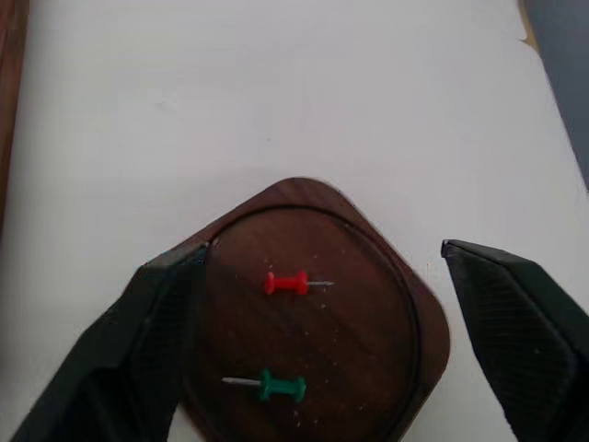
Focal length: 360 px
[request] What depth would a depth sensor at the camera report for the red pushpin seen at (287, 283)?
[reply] Maybe 5.1 in.
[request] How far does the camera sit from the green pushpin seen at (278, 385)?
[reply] Estimated at 4.5 in.
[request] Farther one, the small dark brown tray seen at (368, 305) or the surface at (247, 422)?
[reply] I'd go with the small dark brown tray seen at (368, 305).
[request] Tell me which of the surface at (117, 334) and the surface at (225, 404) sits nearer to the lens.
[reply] That would be the surface at (117, 334).
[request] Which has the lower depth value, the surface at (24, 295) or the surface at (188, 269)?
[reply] The surface at (188, 269).
